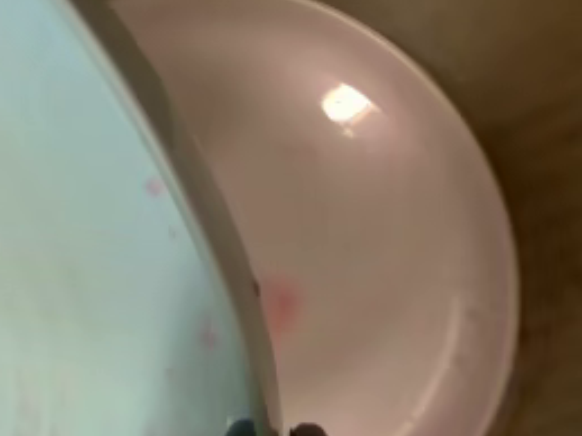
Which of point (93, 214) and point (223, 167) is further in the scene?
point (223, 167)

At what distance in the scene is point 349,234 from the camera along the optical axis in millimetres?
236

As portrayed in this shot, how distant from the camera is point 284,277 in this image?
0.794ft

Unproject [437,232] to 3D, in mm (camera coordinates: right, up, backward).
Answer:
(45, -4, -228)

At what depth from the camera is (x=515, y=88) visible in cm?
22.1

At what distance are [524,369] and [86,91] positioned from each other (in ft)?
0.58

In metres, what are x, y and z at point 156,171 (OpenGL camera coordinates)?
(-0.020, 0.007, -0.106)

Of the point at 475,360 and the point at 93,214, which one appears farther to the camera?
the point at 475,360

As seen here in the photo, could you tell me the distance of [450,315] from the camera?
228 millimetres

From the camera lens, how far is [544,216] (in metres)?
0.23

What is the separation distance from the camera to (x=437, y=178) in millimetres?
225

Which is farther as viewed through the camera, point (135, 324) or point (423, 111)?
point (423, 111)

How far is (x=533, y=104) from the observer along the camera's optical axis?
8.68 inches

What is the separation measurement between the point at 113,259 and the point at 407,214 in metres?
0.13

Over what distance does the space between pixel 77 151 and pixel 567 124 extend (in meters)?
0.16

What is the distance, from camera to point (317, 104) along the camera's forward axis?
22.5 centimetres

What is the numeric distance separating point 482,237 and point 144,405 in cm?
13.5
